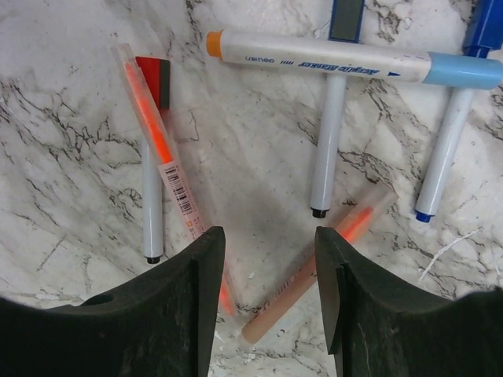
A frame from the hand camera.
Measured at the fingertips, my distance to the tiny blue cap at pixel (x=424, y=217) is 7.8 cm.
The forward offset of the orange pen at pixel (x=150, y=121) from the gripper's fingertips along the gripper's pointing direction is 3.9 cm.
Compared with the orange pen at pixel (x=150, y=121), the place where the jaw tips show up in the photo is lower.
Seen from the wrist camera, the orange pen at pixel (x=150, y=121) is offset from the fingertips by 5.3 cm to the left.
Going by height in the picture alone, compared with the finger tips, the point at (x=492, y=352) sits lower.
